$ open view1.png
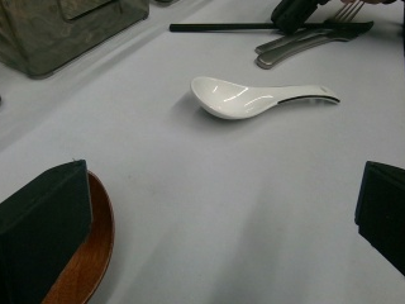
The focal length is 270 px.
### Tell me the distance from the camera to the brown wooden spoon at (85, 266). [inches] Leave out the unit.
4.5

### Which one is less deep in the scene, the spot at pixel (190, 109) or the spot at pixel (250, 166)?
spot at pixel (250, 166)

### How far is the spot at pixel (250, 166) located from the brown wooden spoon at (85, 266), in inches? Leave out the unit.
4.3

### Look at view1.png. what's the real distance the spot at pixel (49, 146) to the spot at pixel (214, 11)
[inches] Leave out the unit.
9.8

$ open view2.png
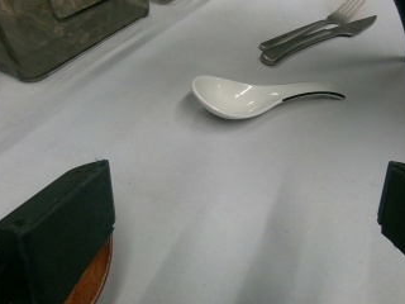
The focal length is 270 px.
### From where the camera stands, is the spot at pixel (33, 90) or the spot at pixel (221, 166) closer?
spot at pixel (221, 166)

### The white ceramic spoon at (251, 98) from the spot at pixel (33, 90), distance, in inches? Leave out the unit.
6.0

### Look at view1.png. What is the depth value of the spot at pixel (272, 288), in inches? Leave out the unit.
5.1

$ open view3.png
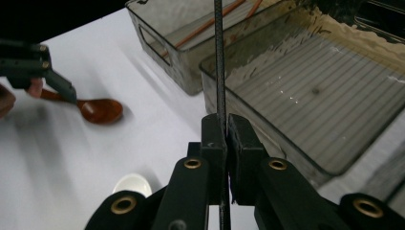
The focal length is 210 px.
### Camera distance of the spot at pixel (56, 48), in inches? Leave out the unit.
15.1

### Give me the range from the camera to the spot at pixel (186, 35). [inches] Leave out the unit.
14.5

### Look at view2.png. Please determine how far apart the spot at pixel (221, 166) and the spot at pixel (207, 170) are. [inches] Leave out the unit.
0.4

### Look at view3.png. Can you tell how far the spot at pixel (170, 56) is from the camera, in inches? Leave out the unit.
10.1

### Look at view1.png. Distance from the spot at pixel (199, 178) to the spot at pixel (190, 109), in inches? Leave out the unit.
2.4

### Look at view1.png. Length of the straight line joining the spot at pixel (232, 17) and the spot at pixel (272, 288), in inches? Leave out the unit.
11.5

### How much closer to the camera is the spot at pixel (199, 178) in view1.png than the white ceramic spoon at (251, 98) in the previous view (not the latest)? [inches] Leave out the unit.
1.1

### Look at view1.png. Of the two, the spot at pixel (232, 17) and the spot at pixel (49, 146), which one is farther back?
spot at pixel (232, 17)

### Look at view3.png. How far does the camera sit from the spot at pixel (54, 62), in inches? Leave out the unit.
14.2

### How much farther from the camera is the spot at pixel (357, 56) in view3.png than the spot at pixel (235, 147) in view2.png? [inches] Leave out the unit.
4.9

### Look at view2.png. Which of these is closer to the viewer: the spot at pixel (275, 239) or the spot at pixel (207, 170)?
spot at pixel (275, 239)

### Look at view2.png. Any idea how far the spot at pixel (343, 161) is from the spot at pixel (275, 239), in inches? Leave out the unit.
3.1

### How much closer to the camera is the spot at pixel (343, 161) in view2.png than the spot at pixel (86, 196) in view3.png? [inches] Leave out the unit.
1.6

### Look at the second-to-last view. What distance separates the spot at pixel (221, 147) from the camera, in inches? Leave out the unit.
7.0

